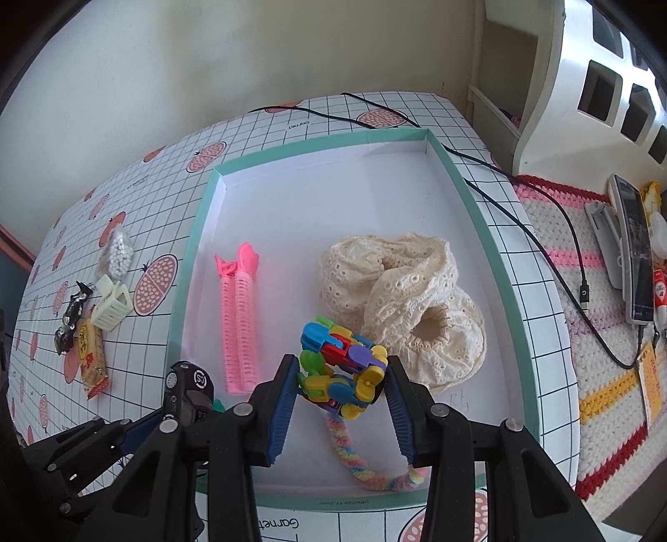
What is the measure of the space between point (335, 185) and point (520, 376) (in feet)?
0.685

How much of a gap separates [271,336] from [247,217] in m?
0.118

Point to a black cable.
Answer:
(570,224)

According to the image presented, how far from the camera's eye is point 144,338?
0.183 meters

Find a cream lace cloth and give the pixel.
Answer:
(399,292)

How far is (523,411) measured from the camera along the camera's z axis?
105 millimetres

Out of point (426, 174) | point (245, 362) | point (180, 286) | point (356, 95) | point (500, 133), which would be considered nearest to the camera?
point (245, 362)

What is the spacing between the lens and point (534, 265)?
0.165 metres

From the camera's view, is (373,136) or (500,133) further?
(500,133)

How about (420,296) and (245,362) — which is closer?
(420,296)

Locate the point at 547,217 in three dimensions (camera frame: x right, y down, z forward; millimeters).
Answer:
(215, -74, 188)

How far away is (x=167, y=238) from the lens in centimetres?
23.5

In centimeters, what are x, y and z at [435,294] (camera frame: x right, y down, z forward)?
(4.7, 0.3, 11.8)

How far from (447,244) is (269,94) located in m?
0.475

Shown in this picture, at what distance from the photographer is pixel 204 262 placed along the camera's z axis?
19.8cm

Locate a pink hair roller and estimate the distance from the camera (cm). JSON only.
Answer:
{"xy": [239, 325], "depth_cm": 15.0}

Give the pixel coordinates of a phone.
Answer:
[635,249]

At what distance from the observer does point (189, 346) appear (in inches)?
6.40

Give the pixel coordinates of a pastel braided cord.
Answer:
(350, 454)

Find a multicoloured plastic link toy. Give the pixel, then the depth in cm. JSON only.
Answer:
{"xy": [333, 346], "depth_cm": 9.9}

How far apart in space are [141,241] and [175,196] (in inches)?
2.92

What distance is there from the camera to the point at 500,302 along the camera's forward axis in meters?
0.139

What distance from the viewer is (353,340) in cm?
10.3
